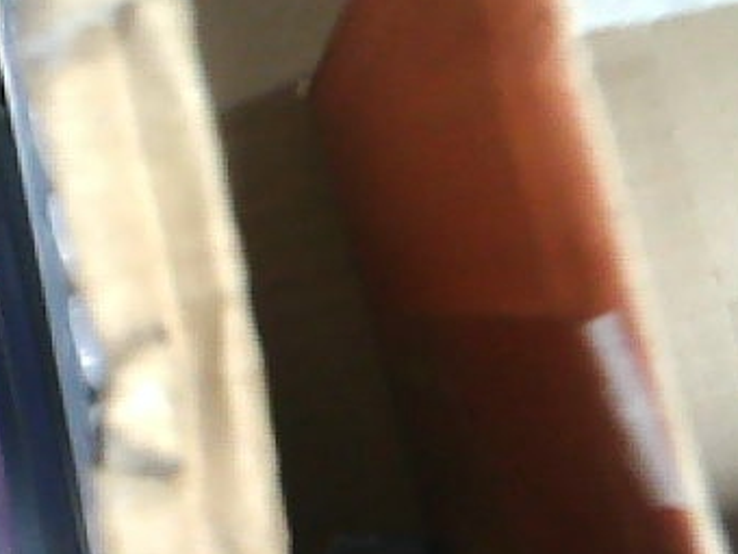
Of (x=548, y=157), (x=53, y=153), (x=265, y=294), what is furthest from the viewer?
(x=265, y=294)

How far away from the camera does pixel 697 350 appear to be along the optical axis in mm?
255

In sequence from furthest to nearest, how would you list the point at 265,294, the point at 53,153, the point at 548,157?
the point at 265,294
the point at 548,157
the point at 53,153

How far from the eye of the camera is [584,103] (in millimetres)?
76

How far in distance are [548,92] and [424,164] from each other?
4.1 cm

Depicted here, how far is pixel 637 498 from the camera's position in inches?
3.29

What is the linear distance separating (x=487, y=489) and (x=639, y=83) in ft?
0.49

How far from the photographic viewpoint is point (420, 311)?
0.14 m

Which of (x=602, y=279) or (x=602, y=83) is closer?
(x=602, y=279)

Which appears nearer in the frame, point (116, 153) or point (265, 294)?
point (116, 153)

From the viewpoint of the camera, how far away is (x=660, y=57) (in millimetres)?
258

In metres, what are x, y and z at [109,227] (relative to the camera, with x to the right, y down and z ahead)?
(-0.015, -0.003, 0.059)

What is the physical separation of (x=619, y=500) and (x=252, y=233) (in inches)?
5.67

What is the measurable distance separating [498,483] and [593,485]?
37mm

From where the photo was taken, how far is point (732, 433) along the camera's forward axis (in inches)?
10.05

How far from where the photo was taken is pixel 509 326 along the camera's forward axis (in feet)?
0.33

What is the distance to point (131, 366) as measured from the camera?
6.0 centimetres

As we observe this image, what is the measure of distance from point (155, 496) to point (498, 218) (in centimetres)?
4.6

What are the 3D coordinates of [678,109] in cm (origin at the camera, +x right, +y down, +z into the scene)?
(7.1, -3.8, 25.8)

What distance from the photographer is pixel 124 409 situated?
0.195 ft

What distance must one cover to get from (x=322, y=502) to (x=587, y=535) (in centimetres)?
12.9

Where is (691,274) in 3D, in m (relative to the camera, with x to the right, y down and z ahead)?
(0.073, 0.000, 0.257)

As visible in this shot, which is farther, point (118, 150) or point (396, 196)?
point (396, 196)
